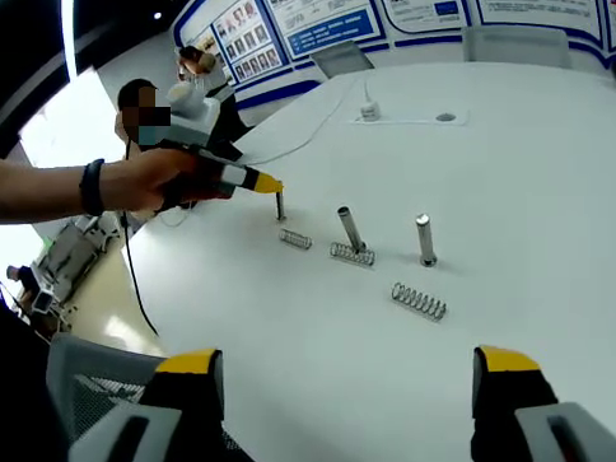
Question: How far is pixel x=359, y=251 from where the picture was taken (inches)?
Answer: ~11.4 in

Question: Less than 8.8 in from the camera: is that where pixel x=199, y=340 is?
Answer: no

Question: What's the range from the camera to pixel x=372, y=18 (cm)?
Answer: ~169.7 cm

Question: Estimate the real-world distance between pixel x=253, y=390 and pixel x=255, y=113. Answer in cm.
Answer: ~397.8 cm

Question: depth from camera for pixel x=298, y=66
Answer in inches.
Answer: ~101.5 in

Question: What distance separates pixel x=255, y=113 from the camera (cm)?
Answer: ~365.4 cm

